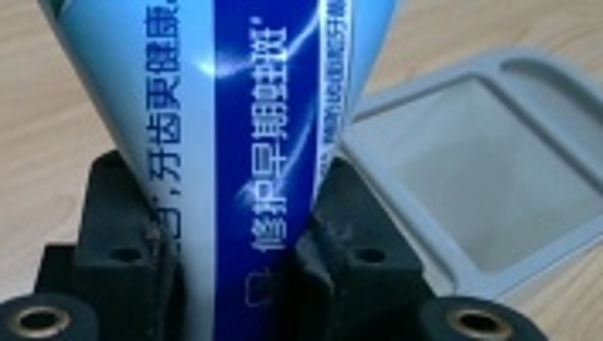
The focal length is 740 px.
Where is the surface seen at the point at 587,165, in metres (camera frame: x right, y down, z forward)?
(0.095, -0.002, 0.278)

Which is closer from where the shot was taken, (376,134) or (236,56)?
(236,56)

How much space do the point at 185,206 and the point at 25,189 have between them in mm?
266

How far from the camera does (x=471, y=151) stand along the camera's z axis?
278mm

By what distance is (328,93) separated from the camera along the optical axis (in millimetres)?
86

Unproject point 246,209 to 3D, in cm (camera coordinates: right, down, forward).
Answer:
(-0.7, 0.5, 8.6)

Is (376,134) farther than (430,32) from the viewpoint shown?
No

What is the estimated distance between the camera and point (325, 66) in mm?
85

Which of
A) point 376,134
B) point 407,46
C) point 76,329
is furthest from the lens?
point 407,46

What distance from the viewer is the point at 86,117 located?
36.4 cm

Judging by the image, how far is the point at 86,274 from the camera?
0.243 feet

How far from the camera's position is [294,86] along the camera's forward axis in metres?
0.084

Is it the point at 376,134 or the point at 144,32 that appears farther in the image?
the point at 376,134

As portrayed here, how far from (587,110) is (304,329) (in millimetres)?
250

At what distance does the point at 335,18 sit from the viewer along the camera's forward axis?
3.28 inches

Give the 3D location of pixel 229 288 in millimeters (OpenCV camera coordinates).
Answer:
(-9, 14, 88)

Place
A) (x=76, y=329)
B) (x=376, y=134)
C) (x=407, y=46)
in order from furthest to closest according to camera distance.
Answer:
1. (x=407, y=46)
2. (x=376, y=134)
3. (x=76, y=329)

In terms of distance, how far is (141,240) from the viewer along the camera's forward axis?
0.080 m

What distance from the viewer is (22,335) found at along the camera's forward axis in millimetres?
66

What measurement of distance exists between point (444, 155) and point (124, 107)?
204 mm

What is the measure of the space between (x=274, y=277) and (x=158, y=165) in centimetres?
1.9

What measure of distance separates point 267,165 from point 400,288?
19 millimetres
